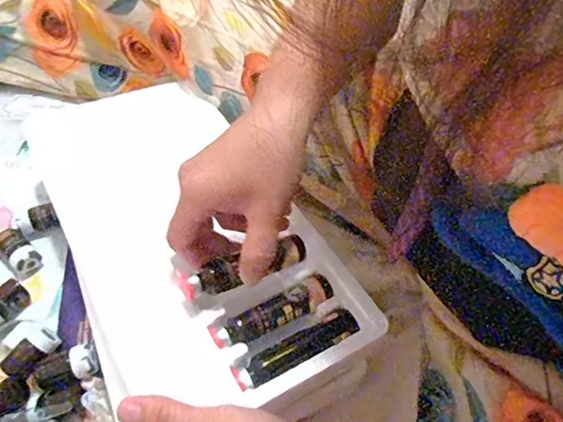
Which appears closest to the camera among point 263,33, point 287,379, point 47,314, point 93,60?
point 287,379

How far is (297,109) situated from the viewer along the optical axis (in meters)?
0.28

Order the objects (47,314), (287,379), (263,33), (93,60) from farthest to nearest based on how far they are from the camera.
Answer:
(93,60) → (263,33) → (47,314) → (287,379)

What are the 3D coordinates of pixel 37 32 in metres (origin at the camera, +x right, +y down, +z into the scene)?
(-0.251, -0.184, 0.500)

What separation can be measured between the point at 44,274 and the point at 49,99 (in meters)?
0.21

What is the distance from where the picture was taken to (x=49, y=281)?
0.40 meters

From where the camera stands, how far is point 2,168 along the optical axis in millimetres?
468

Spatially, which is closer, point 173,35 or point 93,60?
point 173,35

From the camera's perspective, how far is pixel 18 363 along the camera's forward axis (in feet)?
1.12

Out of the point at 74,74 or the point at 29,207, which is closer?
the point at 29,207

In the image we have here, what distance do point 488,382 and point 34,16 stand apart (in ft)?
1.73

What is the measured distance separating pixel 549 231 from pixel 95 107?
1.310ft

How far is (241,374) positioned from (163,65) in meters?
0.30

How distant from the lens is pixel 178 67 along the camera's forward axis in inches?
17.71

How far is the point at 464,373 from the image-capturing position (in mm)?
293

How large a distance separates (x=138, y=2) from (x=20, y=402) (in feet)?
1.14

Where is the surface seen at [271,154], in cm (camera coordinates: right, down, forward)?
(-0.6, -3.3, 27.9)

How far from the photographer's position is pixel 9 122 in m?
0.50

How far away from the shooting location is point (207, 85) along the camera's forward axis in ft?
1.45

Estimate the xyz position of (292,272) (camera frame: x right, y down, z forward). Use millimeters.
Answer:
(8, 42, 334)

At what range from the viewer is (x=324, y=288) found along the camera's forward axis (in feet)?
1.07

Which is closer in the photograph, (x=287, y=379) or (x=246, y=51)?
(x=287, y=379)

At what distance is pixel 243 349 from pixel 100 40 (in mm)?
353
